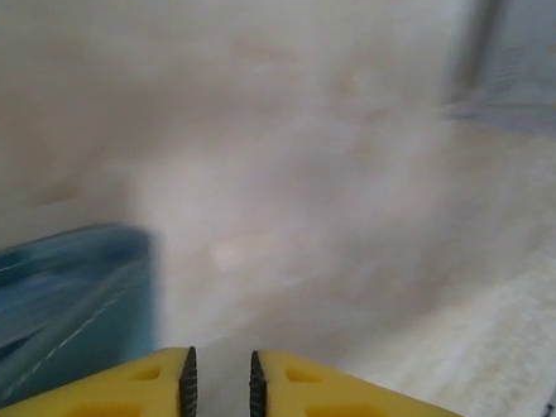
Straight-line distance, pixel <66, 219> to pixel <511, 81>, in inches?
about 6.2 in
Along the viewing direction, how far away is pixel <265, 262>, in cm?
about 15.5 cm
